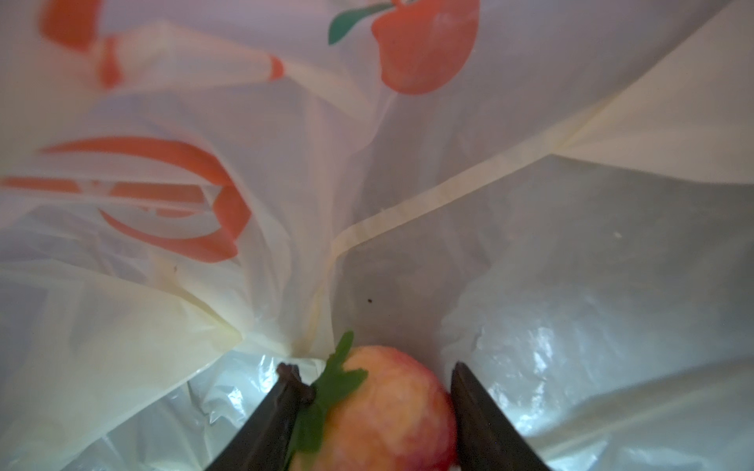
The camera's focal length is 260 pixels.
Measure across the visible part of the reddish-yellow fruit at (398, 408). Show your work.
Real size ≈ 3.7 cm
Opposite edges: (332, 408), (452, 408)
Apparent size = 452 − 332 = 120 px
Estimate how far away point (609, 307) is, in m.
0.103
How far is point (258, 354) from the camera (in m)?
0.128
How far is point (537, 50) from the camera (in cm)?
10.2
